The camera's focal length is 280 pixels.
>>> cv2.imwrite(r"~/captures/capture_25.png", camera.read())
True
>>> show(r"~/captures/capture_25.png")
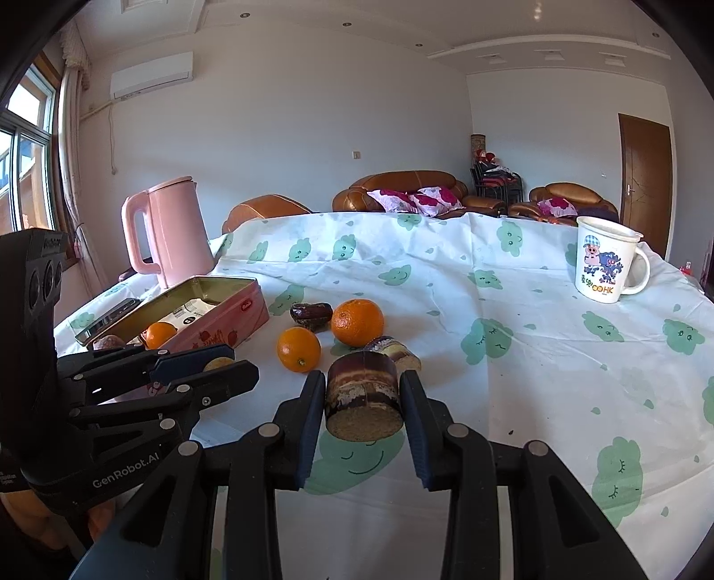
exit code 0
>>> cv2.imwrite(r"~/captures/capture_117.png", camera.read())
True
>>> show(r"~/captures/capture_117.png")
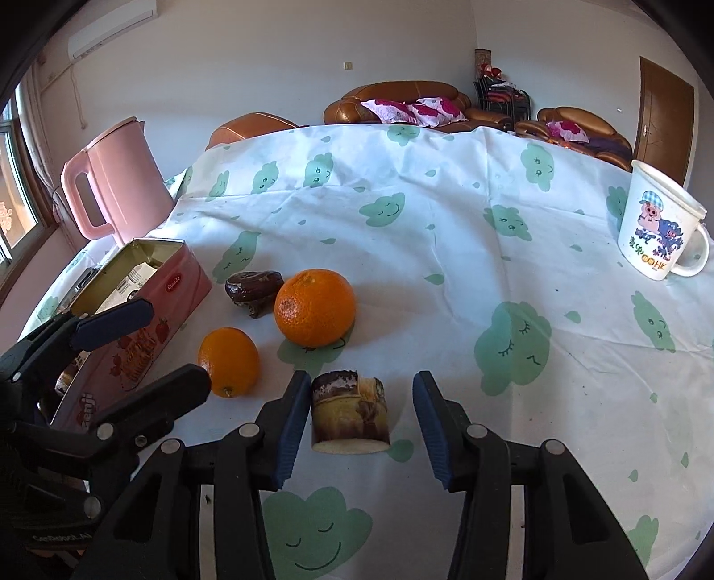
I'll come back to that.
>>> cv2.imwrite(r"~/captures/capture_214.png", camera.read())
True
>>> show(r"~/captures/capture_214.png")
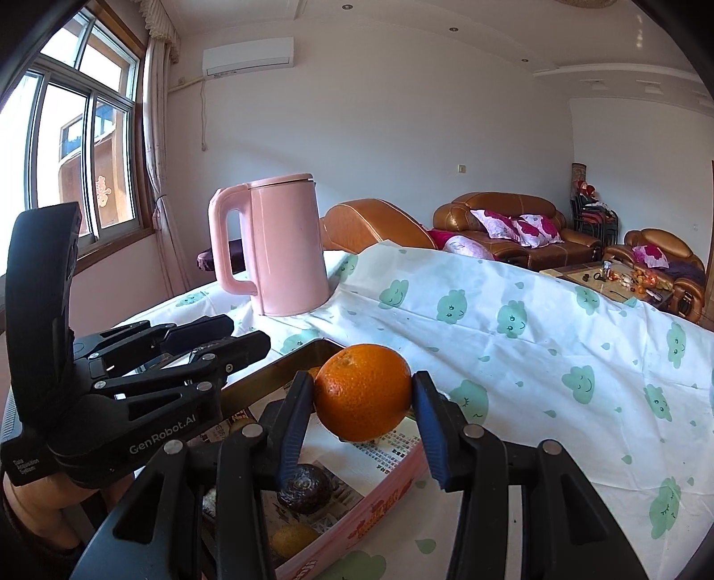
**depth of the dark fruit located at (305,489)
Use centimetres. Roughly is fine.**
14 centimetres

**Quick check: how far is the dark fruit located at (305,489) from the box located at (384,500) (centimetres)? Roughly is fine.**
5 centimetres

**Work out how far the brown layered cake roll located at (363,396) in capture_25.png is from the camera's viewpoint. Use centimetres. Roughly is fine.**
10 centimetres

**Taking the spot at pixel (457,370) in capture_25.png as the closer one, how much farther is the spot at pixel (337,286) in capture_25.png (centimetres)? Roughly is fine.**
17 centimetres

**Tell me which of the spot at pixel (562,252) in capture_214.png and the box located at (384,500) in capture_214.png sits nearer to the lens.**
The box located at (384,500) in capture_214.png

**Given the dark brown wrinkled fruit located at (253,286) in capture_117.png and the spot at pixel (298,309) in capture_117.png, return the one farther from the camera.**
The dark brown wrinkled fruit located at (253,286) in capture_117.png

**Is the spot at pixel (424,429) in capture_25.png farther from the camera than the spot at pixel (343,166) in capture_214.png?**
No

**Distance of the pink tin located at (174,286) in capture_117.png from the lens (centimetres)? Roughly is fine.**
18 centimetres

